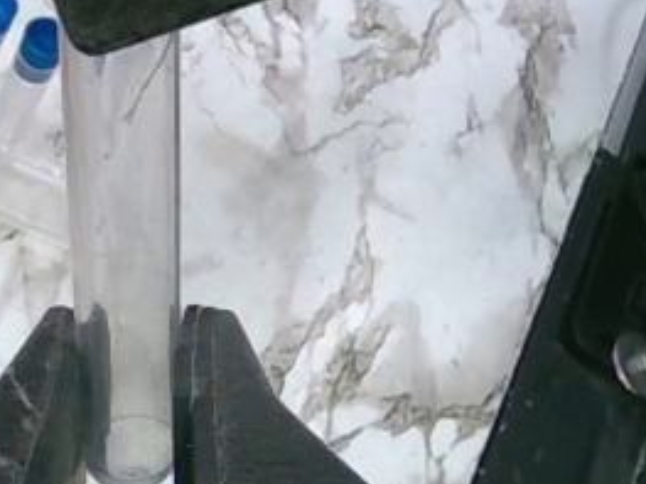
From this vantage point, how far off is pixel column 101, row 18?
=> About 0.093 meters.
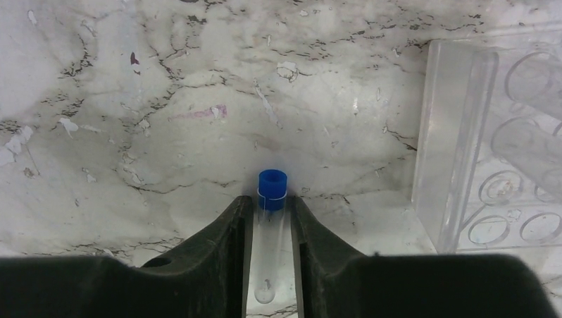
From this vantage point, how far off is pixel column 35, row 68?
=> About 0.125 meters.
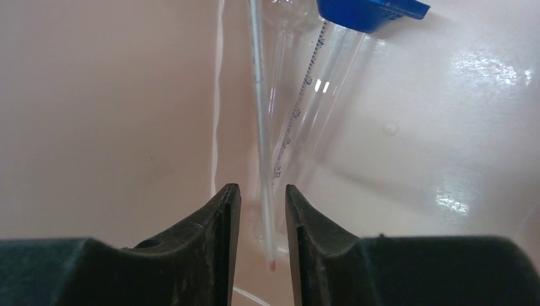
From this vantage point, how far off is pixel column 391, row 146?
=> About 0.154 meters.
